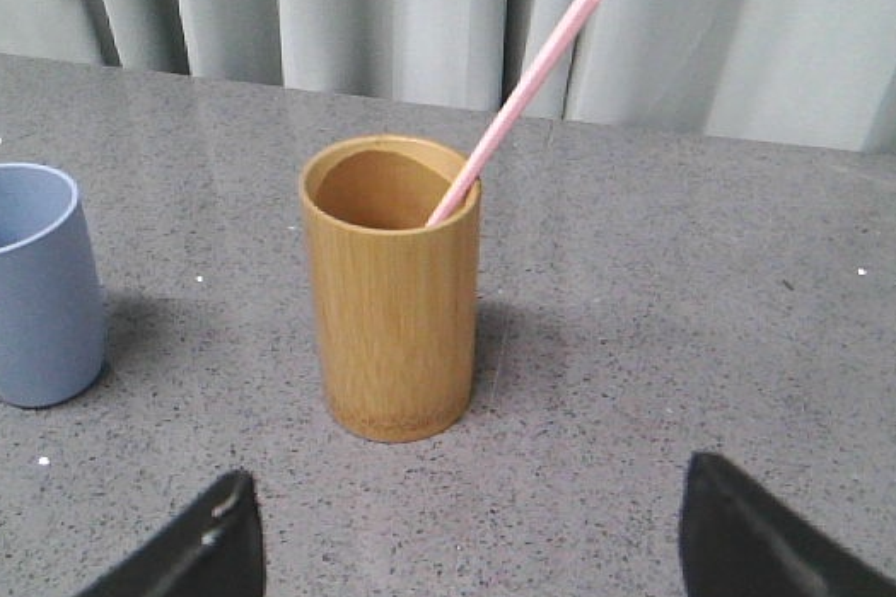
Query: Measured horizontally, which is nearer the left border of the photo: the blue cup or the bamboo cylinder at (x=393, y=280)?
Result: the blue cup
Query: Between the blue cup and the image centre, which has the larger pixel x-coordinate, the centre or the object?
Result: the centre
